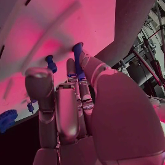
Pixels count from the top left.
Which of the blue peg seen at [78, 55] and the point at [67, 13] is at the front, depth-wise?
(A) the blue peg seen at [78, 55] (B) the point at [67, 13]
(B) the point at [67, 13]
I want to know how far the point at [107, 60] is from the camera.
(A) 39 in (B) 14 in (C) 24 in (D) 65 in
(B) 14 in
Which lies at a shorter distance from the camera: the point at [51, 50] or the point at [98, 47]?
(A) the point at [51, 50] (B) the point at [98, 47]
(A) the point at [51, 50]
